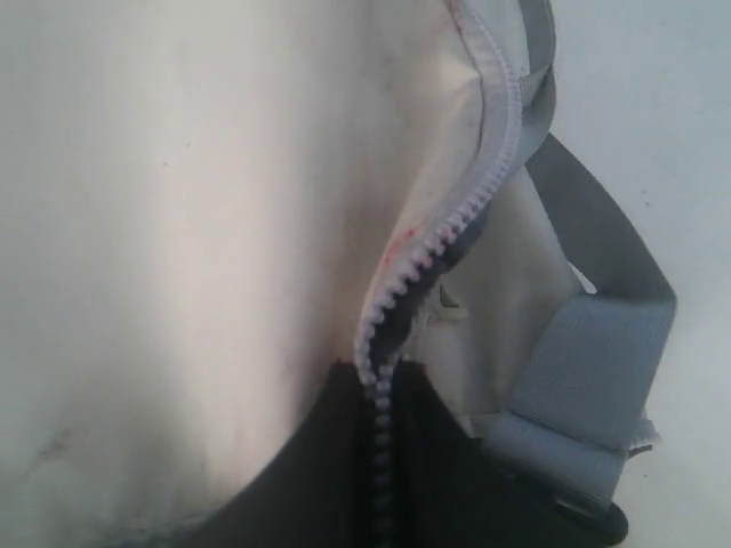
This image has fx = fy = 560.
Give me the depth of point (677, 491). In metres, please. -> approximately 0.283 m
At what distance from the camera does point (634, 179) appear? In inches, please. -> approximately 12.0 in
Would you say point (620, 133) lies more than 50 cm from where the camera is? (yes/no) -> no
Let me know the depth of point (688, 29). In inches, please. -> approximately 12.4 in
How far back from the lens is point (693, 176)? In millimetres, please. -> approximately 307 mm
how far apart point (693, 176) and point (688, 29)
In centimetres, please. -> approximately 8.3 cm
